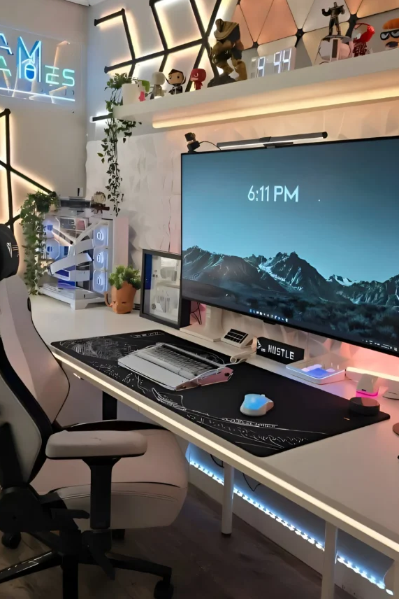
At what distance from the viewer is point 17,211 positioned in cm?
301

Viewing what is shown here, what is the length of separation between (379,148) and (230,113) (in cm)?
74

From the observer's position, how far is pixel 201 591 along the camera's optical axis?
1934mm

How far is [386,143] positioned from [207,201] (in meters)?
0.78

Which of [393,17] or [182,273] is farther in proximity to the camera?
[182,273]

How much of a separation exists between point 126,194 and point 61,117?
681 millimetres

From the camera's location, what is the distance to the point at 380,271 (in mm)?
1526

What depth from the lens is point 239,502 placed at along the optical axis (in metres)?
2.38

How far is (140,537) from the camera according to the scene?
223 centimetres

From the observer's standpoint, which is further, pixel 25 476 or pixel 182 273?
pixel 182 273

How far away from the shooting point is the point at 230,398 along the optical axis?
156 centimetres

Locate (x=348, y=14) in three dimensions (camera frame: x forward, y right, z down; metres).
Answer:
(1.76, 0.48, -0.92)

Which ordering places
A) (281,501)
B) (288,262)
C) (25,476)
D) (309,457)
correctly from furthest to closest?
(281,501)
(288,262)
(25,476)
(309,457)

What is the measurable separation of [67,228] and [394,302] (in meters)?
1.82

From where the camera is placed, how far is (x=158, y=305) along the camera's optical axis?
2.45 meters

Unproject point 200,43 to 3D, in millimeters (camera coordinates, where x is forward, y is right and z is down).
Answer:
(2358, 3, -1110)

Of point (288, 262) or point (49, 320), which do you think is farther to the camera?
point (49, 320)

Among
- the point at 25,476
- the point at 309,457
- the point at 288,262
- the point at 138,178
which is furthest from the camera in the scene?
the point at 138,178

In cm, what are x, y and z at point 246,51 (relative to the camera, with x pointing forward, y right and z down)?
(213, 18, -97)

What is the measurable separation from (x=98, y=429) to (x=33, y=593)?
66 cm

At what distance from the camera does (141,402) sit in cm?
158

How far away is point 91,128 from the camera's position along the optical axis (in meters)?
3.15

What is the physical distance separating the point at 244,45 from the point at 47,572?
82.7 inches
